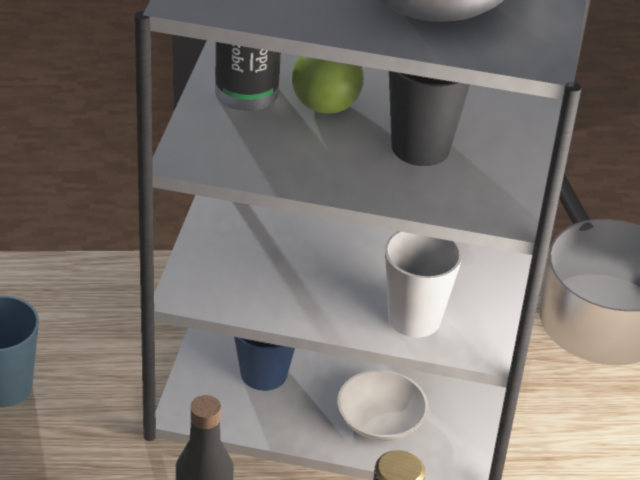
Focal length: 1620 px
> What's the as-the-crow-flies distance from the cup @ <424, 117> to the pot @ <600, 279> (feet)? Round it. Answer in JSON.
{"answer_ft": 2}
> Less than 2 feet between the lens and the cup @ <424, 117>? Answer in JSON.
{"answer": false}
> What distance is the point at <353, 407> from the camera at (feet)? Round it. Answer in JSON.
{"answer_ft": 6}
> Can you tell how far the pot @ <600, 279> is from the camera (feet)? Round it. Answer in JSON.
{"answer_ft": 7}
